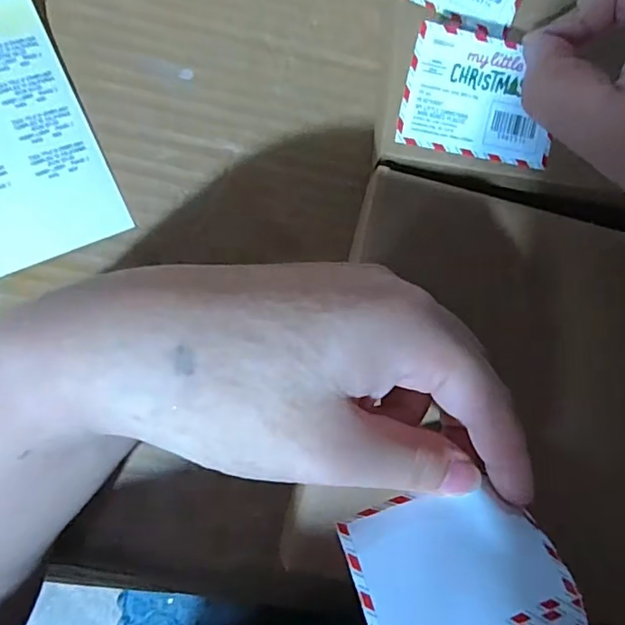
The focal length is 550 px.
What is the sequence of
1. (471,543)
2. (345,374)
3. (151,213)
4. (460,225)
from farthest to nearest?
(151,213) → (460,225) → (471,543) → (345,374)

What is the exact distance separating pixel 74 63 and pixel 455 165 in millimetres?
175

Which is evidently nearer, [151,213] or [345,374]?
[345,374]

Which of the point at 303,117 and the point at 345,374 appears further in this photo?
the point at 303,117

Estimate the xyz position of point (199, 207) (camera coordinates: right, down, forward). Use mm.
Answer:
(-49, -48, 263)

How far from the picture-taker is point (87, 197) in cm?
26.1

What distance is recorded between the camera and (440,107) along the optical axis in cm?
21.6

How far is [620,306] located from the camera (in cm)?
21.7

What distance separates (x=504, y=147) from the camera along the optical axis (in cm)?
21.9

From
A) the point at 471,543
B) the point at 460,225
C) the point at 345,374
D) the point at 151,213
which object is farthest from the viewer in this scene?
the point at 151,213

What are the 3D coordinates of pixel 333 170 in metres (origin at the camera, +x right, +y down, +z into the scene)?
(0.011, -0.066, 0.260)

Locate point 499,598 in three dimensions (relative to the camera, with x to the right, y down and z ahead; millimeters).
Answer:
(61, 92, 167)

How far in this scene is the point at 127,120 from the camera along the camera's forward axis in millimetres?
264

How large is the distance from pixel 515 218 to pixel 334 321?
111 mm

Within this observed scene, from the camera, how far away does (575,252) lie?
21.5 cm

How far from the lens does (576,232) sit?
0.214 m

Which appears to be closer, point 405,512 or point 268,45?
point 405,512

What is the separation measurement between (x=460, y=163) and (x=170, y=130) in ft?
0.434

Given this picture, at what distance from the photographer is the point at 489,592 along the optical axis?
0.168m

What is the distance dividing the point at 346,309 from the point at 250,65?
17.1 cm

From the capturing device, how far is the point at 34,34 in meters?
0.264

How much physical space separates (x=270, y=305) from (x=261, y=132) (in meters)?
0.145

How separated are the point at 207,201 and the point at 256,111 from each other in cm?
4.8
